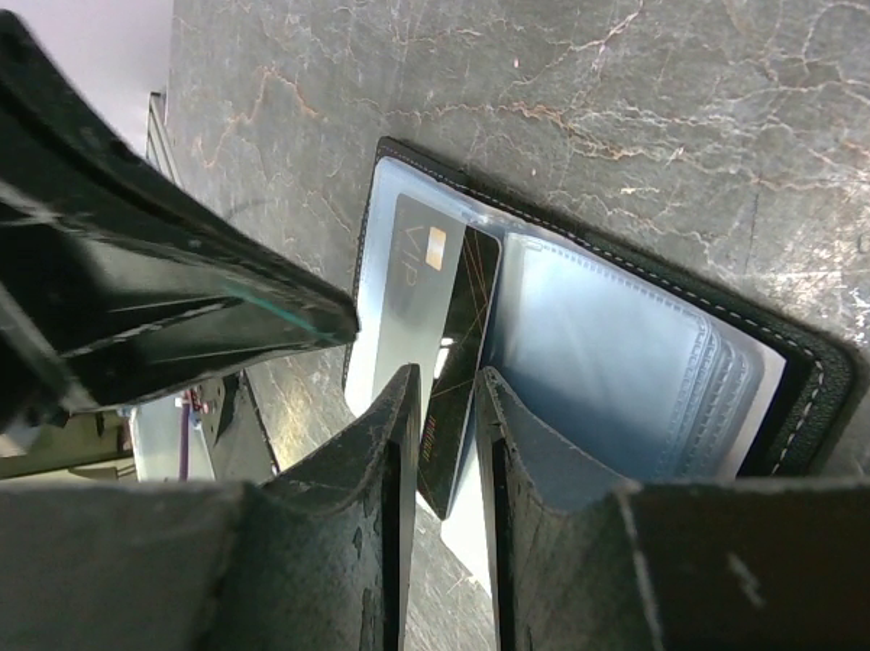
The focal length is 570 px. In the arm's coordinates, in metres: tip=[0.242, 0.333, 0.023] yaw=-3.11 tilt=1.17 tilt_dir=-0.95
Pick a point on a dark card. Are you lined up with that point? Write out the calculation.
Dark card: pixel (459, 343)
Going straight down, the gripper lands at: (465, 376)
Offset right in the picture ≈ -0.003 m
Offset up in the picture ≈ 0.009 m
Picture right, in the arm's axes = (cos(yaw), sin(yaw)) = (cos(-3.11), sin(-3.11)) = (-1.000, -0.032)
Picture up, in the arm's axes = (-sin(yaw), cos(yaw)) = (0.032, -1.000)
Move = offset right × picture right + offset up × picture up = -0.003 × (-1.000, -0.032) + 0.009 × (0.032, -1.000) = (0.003, -0.009) m
New position = tip + move = (0.242, 0.333) + (0.003, -0.009) = (0.245, 0.324) m
Distance to move = √(0.003² + (-0.009)²) = 0.009 m
Lined up (within 0.02 m)? 0.009 < 0.02, so yes
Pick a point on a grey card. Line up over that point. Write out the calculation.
Grey card: pixel (413, 261)
Going straight down, the gripper lands at: (465, 376)
Offset right in the picture ≈ -0.024 m
Offset up in the picture ≈ 0.033 m
Picture right, in the arm's axes = (cos(yaw), sin(yaw)) = (cos(-3.11), sin(-3.11)) = (-1.000, -0.032)
Picture up, in the arm's axes = (-sin(yaw), cos(yaw)) = (0.032, -1.000)
Move = offset right × picture right + offset up × picture up = -0.024 × (-1.000, -0.032) + 0.033 × (0.032, -1.000) = (0.025, -0.032) m
New position = tip + move = (0.242, 0.333) + (0.025, -0.032) = (0.267, 0.301) m
Distance to move = √(0.025² + (-0.032)²) = 0.041 m
Lined up before the move (within 0.02 m)? 0.041 ≥ 0.02, so no
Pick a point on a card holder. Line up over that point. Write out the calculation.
Card holder: pixel (821, 386)
Going straight down, the gripper lands at: (465, 376)
Offset right in the picture ≈ 0.084 m
Offset up in the picture ≈ 0.006 m
Picture right, in the arm's axes = (cos(yaw), sin(yaw)) = (cos(-3.11), sin(-3.11)) = (-1.000, -0.032)
Picture up, in the arm's axes = (-sin(yaw), cos(yaw)) = (0.032, -1.000)
Move = offset right × picture right + offset up × picture up = 0.084 × (-1.000, -0.032) + 0.006 × (0.032, -1.000) = (-0.084, -0.009) m
New position = tip + move = (0.242, 0.333) + (-0.084, -0.009) = (0.158, 0.324) m
Distance to move = √((-0.084)² + (-0.009)²) = 0.084 m
Lined up before the move (within 0.02 m)? 0.084 ≥ 0.02, so no
